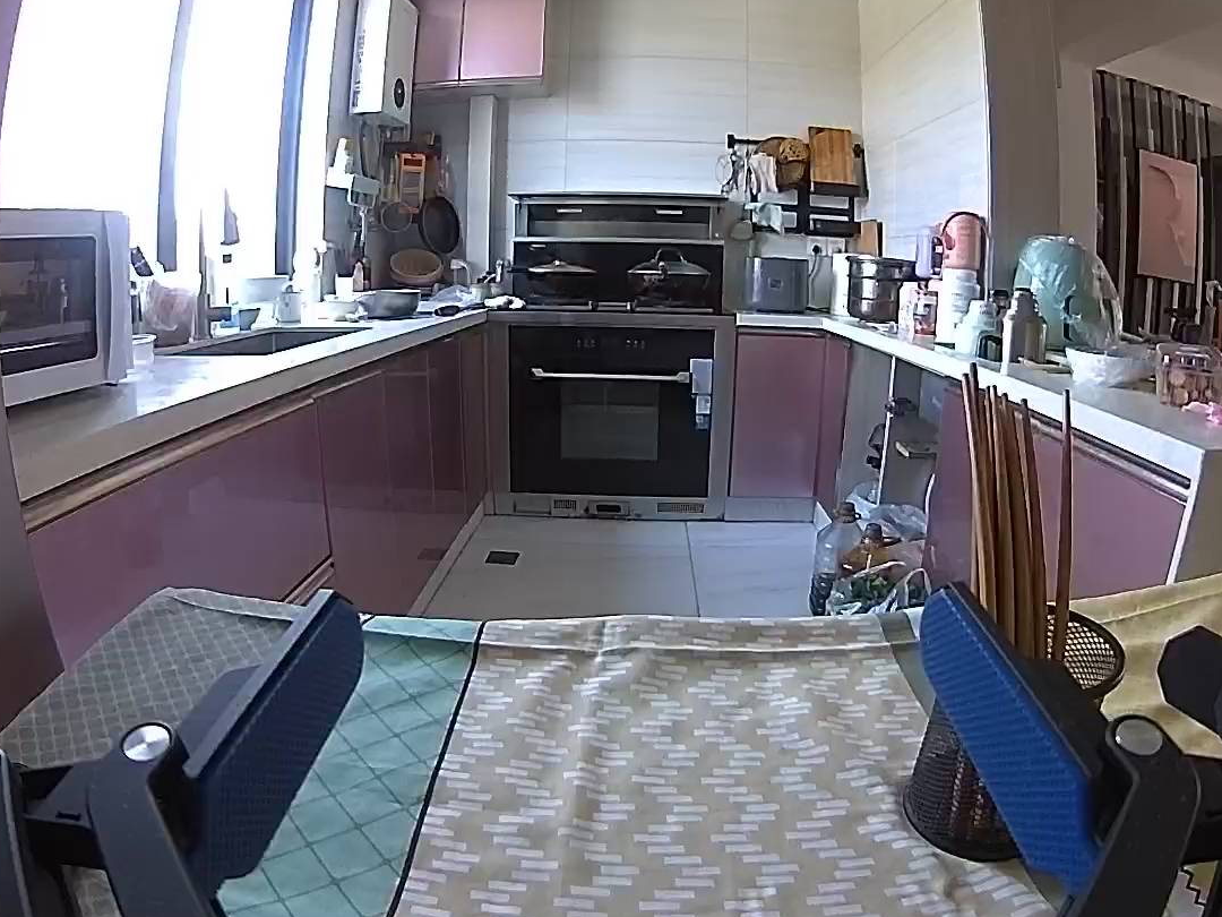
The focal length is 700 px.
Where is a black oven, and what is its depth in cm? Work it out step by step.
Position in the image: (613, 411)
Endpoints: (506, 411), (727, 418)
Size in pixels = √((727 − 506)² + (418 − 411)²) = 221 px
Real size ≈ 82.2 cm
Depth = focal length × real size ÷ size in pixels = 700 × 82.2 ÷ 221 = 260.4 cm
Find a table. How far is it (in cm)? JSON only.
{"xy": [636, 853], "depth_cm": 25.9}
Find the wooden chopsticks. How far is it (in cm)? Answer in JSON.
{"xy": [1009, 524], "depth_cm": 30.2}
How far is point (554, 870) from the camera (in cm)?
24.6
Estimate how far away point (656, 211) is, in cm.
288.7
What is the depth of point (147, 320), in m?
1.259
